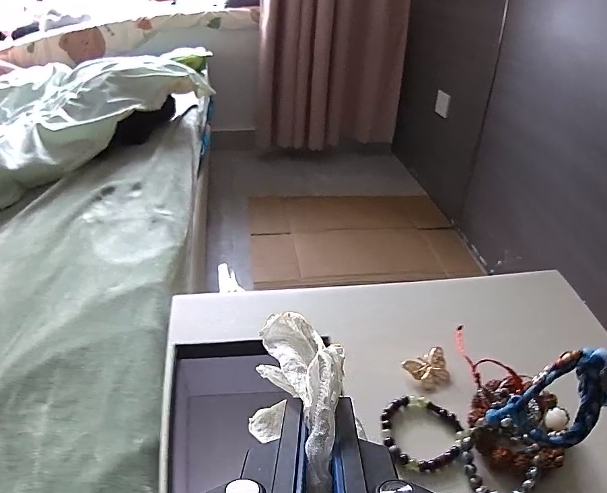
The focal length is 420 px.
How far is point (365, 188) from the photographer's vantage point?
5.140 ft

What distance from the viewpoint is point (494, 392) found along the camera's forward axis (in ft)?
0.912

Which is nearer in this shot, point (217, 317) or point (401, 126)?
point (217, 317)

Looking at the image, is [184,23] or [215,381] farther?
[184,23]

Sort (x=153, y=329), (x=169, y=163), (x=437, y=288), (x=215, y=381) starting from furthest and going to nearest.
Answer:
(x=169, y=163)
(x=437, y=288)
(x=153, y=329)
(x=215, y=381)

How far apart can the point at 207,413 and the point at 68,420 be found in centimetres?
11.2

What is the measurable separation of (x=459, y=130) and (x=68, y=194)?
117.8 cm

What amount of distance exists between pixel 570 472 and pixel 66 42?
6.465 feet

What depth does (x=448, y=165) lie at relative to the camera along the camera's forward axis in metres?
1.374

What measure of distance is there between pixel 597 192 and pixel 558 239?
0.170m

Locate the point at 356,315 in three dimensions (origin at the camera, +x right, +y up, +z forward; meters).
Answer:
(0.048, -0.062, 0.368)

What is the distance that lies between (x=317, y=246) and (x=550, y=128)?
0.737 metres

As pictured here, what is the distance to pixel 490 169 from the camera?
1120 millimetres

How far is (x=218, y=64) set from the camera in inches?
62.51

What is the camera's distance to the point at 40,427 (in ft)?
0.807

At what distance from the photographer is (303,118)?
1.644 metres

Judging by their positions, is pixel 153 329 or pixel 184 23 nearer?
pixel 153 329

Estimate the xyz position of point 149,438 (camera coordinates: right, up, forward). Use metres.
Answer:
(-0.113, -0.135, 0.260)

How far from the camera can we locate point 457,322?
1.199 ft

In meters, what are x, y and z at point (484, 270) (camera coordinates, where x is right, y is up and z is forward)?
(0.549, -0.063, 1.170)

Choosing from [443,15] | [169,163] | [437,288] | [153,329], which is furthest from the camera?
[443,15]

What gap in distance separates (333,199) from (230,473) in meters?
1.295

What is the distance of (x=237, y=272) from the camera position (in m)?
1.126
